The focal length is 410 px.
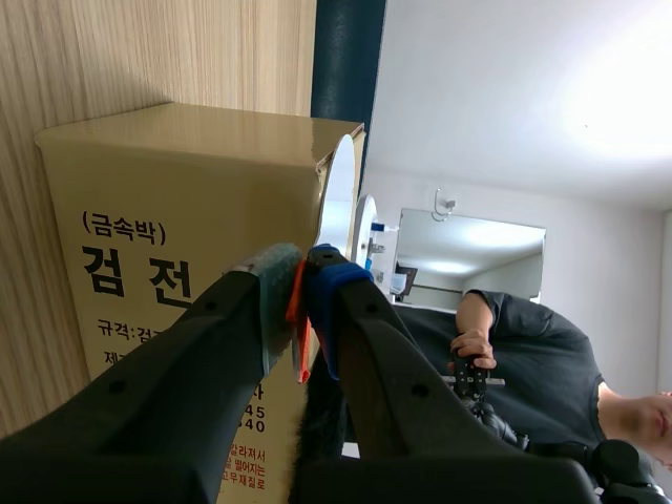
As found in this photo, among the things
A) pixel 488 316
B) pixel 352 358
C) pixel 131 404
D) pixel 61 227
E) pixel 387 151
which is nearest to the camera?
pixel 131 404

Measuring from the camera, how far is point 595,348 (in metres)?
2.485

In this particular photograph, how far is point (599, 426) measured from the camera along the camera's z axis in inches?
41.39

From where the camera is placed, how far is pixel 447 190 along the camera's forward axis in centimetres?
275.3

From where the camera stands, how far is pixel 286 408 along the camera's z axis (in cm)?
16.2

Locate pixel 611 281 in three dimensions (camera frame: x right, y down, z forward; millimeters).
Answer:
(1678, 202, 2533)

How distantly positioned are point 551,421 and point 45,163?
1207 mm

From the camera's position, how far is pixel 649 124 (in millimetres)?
1728

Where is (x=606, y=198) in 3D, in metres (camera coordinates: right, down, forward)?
(1.655, -0.317, 2.549)

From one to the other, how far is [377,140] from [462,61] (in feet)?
2.721

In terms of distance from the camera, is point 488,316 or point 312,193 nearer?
point 312,193

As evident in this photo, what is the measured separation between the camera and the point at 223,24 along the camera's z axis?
25.7 cm

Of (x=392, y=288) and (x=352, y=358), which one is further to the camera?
(x=392, y=288)

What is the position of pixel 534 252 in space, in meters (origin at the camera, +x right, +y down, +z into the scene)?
(1.287, 0.020, 2.735)

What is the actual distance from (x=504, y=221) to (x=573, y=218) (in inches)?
17.07

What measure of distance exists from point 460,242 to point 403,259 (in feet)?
1.727

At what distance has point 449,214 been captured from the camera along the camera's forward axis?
2728 mm

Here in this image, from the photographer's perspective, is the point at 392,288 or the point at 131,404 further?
the point at 392,288

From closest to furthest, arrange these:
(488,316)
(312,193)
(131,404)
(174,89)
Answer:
(131,404) → (312,193) → (174,89) → (488,316)

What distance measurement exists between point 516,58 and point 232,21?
4.983 feet

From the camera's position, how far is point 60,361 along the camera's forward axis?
0.164m

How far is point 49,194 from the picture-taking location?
146mm

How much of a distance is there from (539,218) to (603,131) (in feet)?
2.885
